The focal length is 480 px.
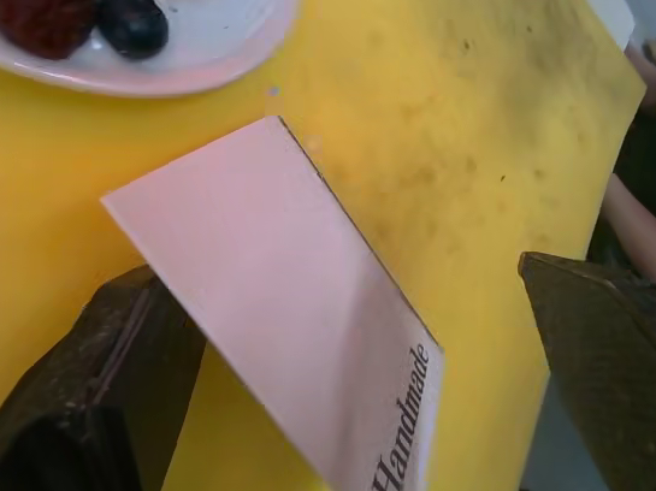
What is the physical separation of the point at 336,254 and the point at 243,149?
31mm

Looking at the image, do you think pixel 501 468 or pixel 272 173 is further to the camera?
pixel 501 468

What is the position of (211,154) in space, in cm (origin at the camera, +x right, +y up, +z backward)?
(-2.3, 1.8, -9.2)

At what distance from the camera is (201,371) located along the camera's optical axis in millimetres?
91

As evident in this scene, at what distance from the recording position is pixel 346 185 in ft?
0.435

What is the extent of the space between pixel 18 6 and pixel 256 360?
0.218 feet

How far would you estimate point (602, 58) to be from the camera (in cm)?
31.7

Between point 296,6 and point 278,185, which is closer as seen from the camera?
point 278,185

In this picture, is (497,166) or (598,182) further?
(598,182)

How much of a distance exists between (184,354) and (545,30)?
275 millimetres

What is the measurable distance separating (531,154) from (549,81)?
63 millimetres

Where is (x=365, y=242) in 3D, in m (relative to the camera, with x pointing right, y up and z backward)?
(0.009, 0.001, -0.122)

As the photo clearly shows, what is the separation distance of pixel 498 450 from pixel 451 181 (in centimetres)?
8.8

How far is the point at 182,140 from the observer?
10.4 cm

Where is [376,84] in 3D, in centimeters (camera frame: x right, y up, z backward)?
(1.6, 5.3, -15.4)

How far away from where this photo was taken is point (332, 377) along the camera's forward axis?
0.085 metres

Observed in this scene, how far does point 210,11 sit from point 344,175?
0.054 m

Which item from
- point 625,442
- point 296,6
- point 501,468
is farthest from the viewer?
point 501,468

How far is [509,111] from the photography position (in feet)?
0.691

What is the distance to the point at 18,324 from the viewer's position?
0.244 ft

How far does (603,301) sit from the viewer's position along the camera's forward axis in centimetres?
7.3

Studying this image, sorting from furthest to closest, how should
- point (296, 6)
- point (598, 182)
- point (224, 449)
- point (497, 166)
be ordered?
point (598, 182) > point (497, 166) > point (296, 6) > point (224, 449)

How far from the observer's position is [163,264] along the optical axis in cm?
6.7
